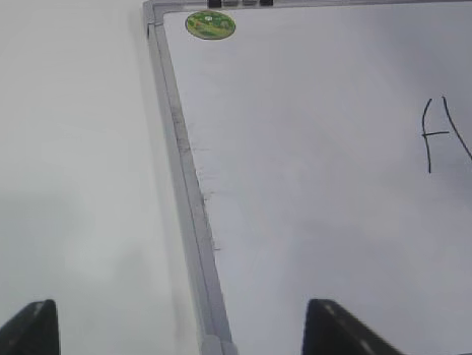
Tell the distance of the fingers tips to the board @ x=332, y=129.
36.9 cm in a straight line.
